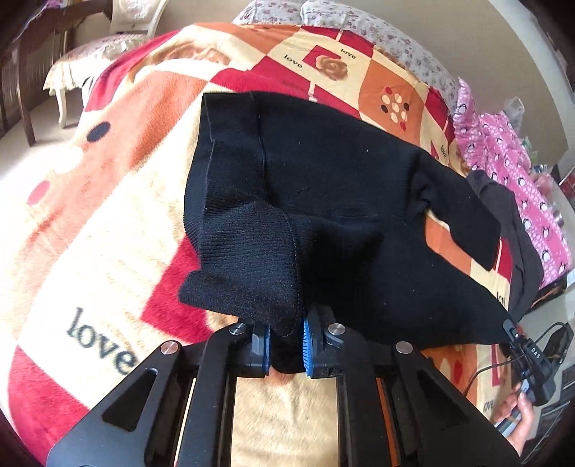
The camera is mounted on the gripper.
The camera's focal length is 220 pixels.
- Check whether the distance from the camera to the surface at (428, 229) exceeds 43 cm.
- nope
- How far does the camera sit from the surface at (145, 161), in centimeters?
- 17.3 cm
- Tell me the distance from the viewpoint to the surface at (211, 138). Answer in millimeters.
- 195 mm
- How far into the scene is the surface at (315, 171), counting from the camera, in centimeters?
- 22.1 cm
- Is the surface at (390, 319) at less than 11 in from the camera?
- yep
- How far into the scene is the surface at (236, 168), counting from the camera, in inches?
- 7.0 in
